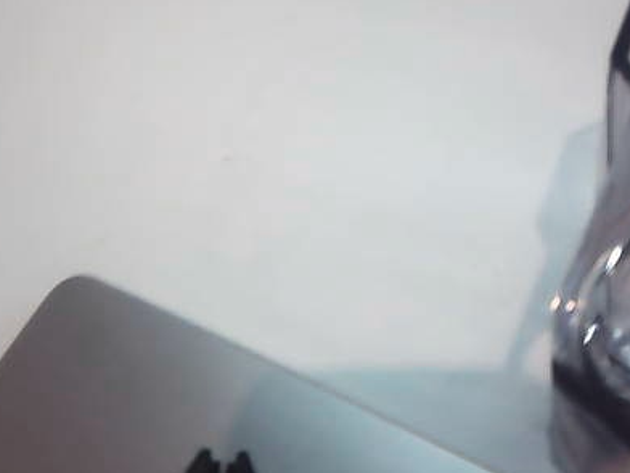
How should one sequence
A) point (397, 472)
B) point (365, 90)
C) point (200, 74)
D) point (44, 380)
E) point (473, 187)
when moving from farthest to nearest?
point (200, 74) > point (365, 90) > point (473, 187) > point (44, 380) > point (397, 472)

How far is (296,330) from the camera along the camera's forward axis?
21.3cm

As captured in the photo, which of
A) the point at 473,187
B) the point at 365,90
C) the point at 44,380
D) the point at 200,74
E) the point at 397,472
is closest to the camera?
the point at 397,472

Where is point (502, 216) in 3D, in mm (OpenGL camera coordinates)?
(55, 6, -216)

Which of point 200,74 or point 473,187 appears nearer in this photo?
point 473,187

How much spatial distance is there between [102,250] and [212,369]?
0.076m

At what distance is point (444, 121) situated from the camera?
0.781ft

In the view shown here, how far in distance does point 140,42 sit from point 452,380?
183 mm

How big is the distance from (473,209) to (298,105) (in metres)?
0.074

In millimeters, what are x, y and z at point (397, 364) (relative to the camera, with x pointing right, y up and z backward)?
(22, -35, -201)

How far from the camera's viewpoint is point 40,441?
188mm

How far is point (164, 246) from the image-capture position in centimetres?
23.7

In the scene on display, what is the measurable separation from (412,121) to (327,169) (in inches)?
1.28

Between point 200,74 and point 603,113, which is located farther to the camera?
point 200,74

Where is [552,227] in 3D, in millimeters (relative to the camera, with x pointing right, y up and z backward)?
(68, 3, -211)

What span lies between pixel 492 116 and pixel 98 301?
0.134 metres

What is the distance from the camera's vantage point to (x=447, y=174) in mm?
228

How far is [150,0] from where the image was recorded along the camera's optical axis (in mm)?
302

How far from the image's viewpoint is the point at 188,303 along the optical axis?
22.5 cm

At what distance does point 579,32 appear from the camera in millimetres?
244

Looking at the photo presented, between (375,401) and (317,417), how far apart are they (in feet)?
0.087

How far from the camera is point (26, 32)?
0.308 meters

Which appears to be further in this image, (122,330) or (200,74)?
(200,74)
